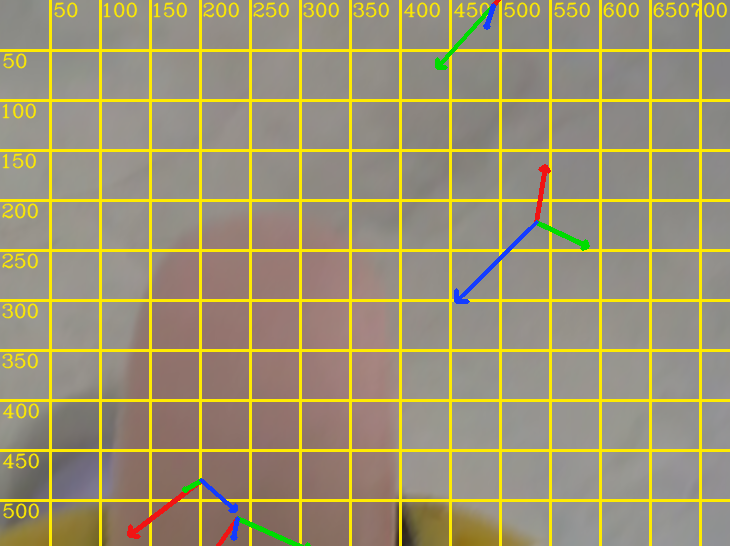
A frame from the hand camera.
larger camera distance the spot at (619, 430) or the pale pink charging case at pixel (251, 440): the spot at (619, 430)
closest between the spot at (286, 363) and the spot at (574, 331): the spot at (286, 363)
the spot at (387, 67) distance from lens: 30.8 cm
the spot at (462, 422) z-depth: 30.5 cm
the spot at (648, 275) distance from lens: 36.9 cm
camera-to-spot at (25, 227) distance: 23.1 cm
